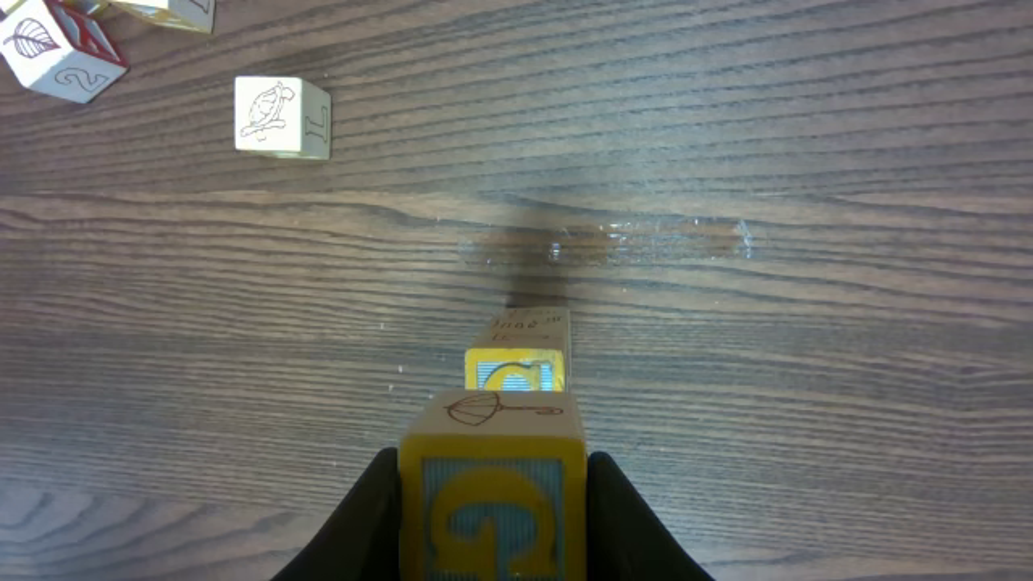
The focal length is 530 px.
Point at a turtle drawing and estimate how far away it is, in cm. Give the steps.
Pixel: (263, 115)
Edges: (258, 139), (281, 82)
Size in pixels = √((281 − 258)² + (139 − 82)²) = 61 px
True size ≈ 2.6 cm
Depth = focal length × true size ÷ size in pixels = 530 × 2.6 ÷ 61 = 22.6 cm
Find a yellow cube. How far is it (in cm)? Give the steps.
Pixel: (493, 460)
Edges: (402, 485), (585, 485)
Size in pixels = 585 − 402 = 183 px
True size ≈ 2.8 cm
Depth = focal length × true size ÷ size in pixels = 530 × 2.8 ÷ 183 = 8.1 cm
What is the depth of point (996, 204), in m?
0.216
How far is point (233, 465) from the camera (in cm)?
27.1
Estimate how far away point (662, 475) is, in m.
0.245
